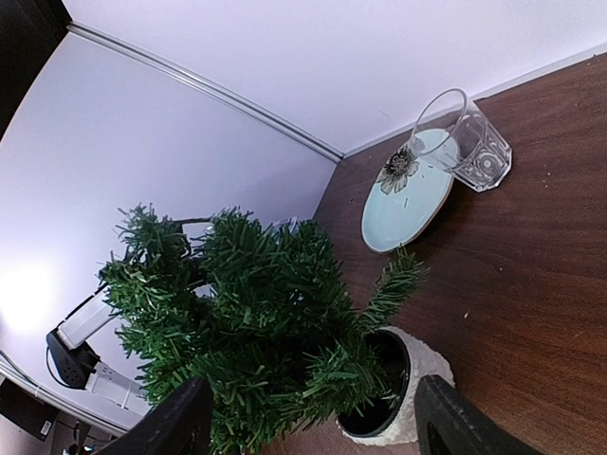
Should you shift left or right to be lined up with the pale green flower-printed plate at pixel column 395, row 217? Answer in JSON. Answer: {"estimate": "right"}
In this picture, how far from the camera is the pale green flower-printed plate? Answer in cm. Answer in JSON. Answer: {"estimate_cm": 45.0}
